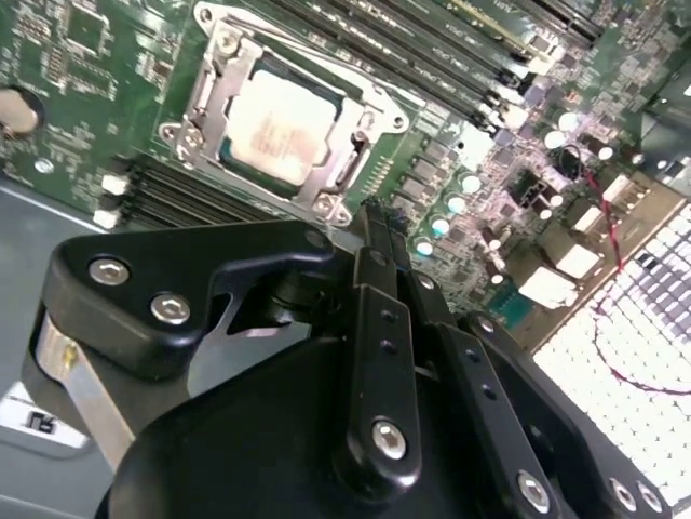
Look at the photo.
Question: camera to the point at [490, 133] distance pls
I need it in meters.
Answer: The camera sees the point at [490, 133] at a depth of 0.186 m.

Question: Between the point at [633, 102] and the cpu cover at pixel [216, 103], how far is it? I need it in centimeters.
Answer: The real-world distance between the cpu cover at pixel [216, 103] and the point at [633, 102] is approximately 18.7 cm.

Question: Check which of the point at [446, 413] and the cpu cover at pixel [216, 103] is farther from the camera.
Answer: Ranking the point at [446, 413] and the cpu cover at pixel [216, 103] by depth, the farther comes out as the cpu cover at pixel [216, 103].

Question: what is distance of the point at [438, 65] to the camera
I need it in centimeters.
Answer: In camera coordinates, the point at [438, 65] has a depth of 18.4 cm.

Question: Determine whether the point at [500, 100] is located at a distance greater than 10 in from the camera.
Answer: no

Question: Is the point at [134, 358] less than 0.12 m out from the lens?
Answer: yes

